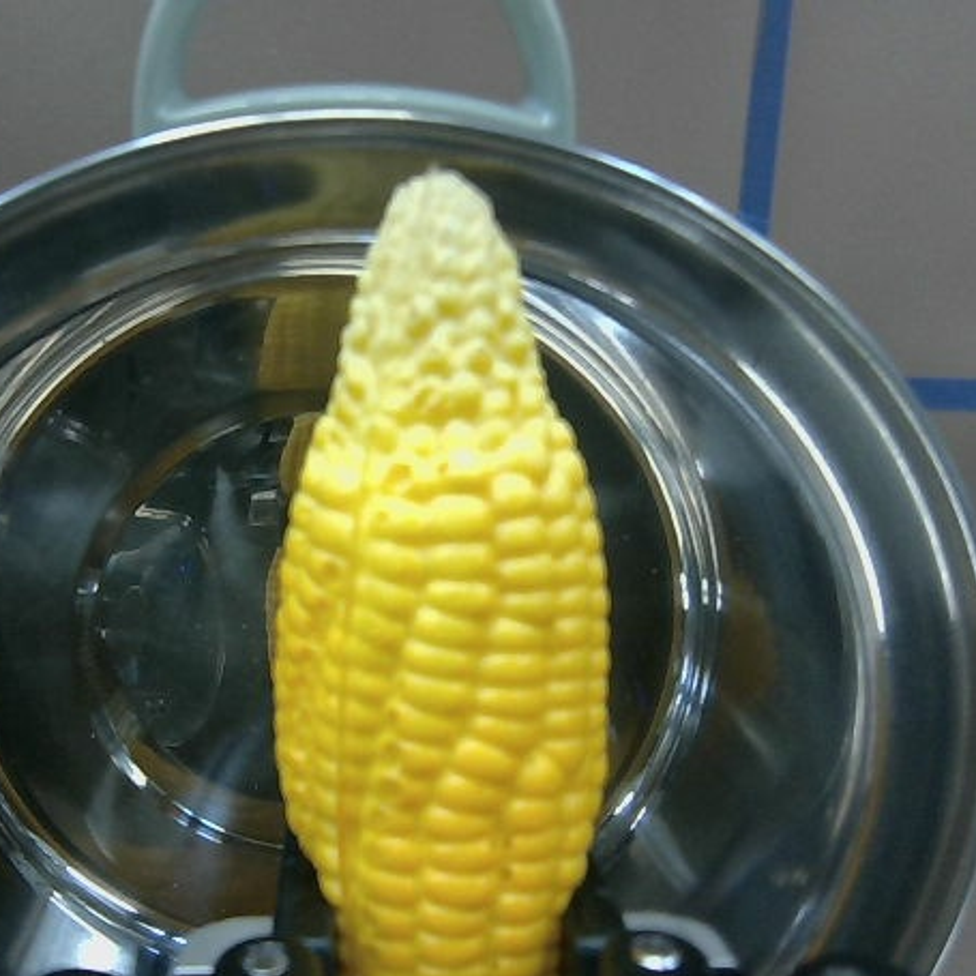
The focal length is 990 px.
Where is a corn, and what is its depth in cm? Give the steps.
Position in the image: (442, 612)
Endpoints: (277, 600), (608, 600)
Apparent size = 608 - 277 = 331 px
Physical size ≈ 4.0 cm
Depth = focal length × physical size / apparent size = 990 × 4.0 / 331 = 12.0 cm
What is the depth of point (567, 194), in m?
0.157
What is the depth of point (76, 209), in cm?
15.1
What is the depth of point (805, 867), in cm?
21.3
